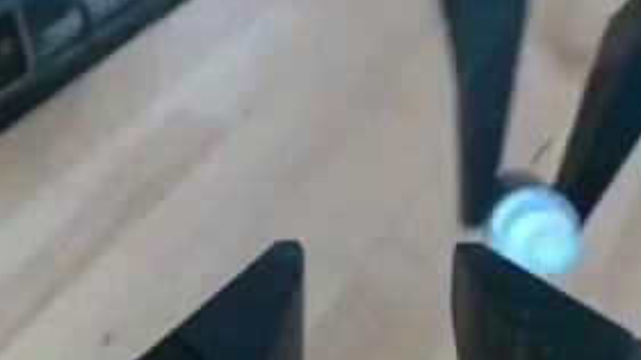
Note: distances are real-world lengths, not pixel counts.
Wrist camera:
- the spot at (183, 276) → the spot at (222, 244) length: 0.9 inches
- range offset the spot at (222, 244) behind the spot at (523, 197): 6.5 inches
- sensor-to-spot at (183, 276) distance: 12.1 inches
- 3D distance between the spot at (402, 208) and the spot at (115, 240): 5.1 inches
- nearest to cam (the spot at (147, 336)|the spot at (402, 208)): the spot at (147, 336)
